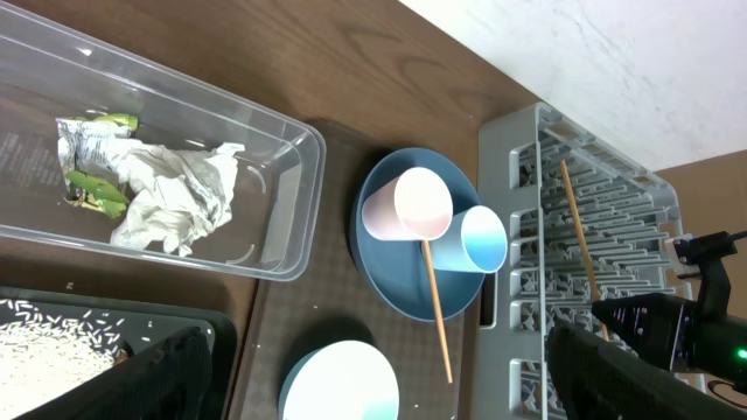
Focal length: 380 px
Taken left-right from the claw, the light-blue cup at (462, 244) is located 9.3 centimetres right.
Along the gripper's pointing direction, the blue plate at (390, 263) lies ahead of the fingertips by 31.3 centimetres.
The forward distance from the fingertips along the tool axis to the pink cup at (409, 209) is 27.7 centimetres.
Centering the tool tip on the blue plate at (390, 263) calls for a sideways translation of 1.7 centimetres right.
The approach depth from the fingertips to the light-blue cup at (462, 244) is about 27.9 centimetres.
The pink cup at (409, 209) is positioned to the gripper's right.
